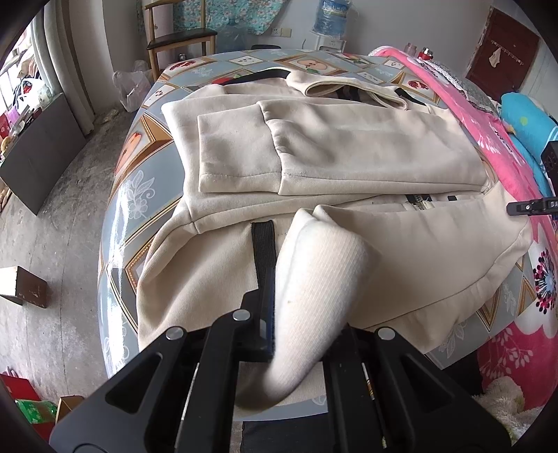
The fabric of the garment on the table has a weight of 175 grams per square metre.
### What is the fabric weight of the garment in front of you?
175 grams per square metre

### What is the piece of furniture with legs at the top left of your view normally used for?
It is normally used for sitting on.

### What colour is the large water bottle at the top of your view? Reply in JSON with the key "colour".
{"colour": "blue"}

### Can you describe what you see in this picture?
A cream garment with black trim is spread over a table with a patterned covering, with black gripper parts reaching in from the bottom and another dark gripper tip at the right edge, and a chair and a large water bottle in the background.

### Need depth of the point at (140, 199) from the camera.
~17.0 cm.

